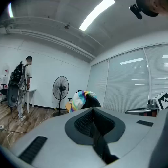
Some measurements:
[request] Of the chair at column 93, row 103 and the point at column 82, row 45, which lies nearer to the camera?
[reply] the chair at column 93, row 103
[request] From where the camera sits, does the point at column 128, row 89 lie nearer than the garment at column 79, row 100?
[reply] no
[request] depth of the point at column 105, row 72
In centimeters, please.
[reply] 150.1 centimeters
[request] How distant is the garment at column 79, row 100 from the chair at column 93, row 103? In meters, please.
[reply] 0.116 meters
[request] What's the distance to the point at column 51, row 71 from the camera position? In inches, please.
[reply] 73.5 inches
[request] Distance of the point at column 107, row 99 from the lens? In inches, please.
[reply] 48.7 inches
